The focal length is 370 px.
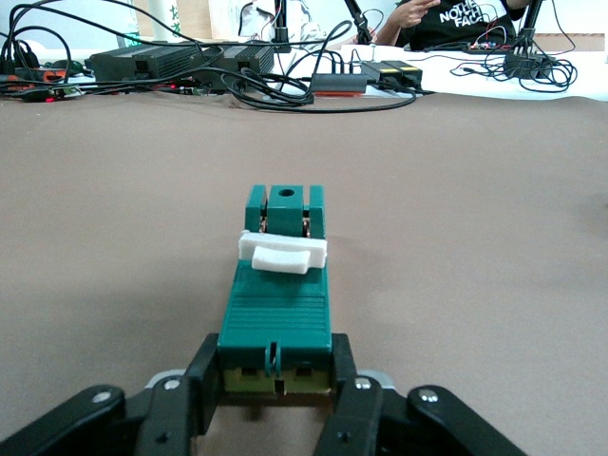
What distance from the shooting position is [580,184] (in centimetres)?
31.6

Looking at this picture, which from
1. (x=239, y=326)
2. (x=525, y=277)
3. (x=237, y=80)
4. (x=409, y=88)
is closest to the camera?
(x=239, y=326)

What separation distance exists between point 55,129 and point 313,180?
0.350 meters

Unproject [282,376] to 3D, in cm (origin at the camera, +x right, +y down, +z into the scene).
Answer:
(-0.9, 5.6, 14.3)

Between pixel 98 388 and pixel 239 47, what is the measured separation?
2.336 ft

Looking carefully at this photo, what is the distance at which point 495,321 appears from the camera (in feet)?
0.603

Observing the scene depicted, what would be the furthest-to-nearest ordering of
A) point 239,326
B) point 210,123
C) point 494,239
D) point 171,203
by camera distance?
point 210,123, point 171,203, point 494,239, point 239,326

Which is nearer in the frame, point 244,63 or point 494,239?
point 494,239

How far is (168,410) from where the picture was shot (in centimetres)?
9.7

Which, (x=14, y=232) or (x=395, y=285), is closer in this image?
(x=395, y=285)

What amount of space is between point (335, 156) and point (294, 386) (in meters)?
0.268

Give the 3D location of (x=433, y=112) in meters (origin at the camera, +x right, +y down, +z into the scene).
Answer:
(0.176, -0.165, 0.507)

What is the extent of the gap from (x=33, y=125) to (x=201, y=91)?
24.2 centimetres

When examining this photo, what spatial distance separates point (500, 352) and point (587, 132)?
0.406 metres

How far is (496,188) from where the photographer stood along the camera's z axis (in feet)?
1.017

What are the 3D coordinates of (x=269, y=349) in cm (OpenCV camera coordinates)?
(-1.4, 4.3, 13.4)

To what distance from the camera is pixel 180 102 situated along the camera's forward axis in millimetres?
560

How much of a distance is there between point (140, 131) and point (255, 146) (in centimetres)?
15.5

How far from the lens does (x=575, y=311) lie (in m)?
0.189

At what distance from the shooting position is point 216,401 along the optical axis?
0.144 metres

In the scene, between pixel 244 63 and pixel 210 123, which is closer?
pixel 210 123

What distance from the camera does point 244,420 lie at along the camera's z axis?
14.1 centimetres

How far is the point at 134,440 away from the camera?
10.5 centimetres
